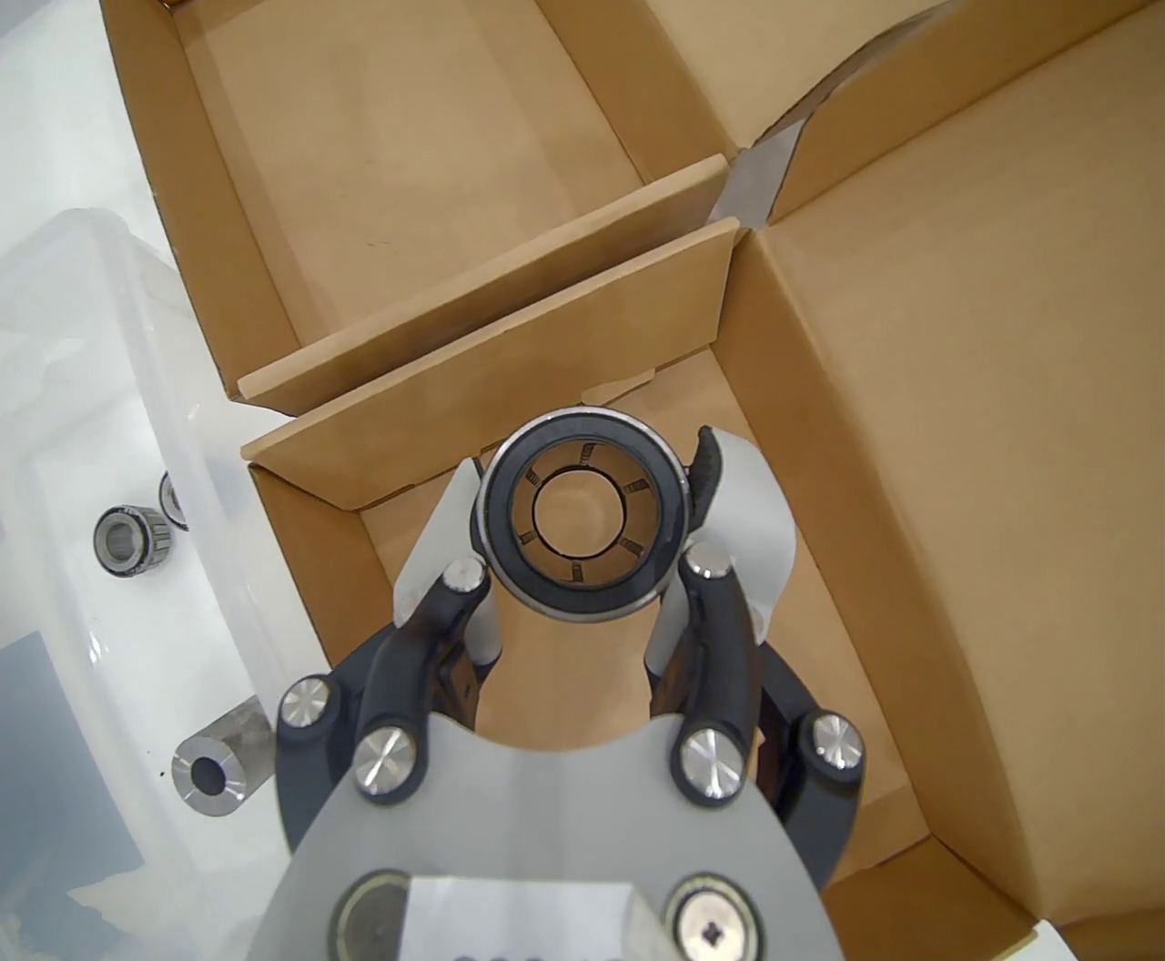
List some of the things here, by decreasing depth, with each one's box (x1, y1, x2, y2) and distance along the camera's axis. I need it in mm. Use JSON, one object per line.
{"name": "small roller bearing", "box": [93, 505, 171, 578], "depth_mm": 220}
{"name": "small roller bearing", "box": [158, 471, 188, 531], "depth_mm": 215}
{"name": "metal cylinder", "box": [171, 697, 275, 816], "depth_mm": 174}
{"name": "brown cardboard box", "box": [104, 0, 1165, 958], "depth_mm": 129}

